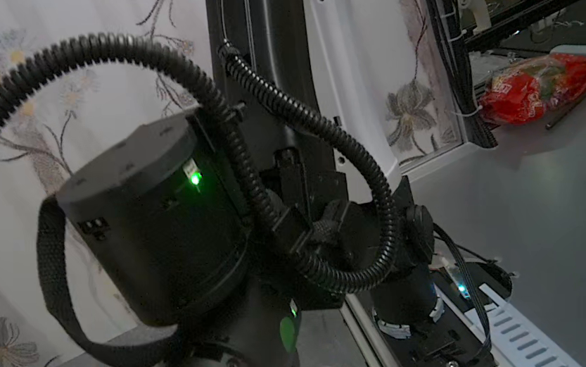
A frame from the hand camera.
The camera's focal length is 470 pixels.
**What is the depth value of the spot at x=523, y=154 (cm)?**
70.8 cm

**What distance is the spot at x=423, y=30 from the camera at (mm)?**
759 mm

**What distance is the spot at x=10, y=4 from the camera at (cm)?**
60.6 cm

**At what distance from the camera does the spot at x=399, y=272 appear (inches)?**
16.9 in

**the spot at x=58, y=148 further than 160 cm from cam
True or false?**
false

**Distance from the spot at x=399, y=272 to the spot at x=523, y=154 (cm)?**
38.3 cm

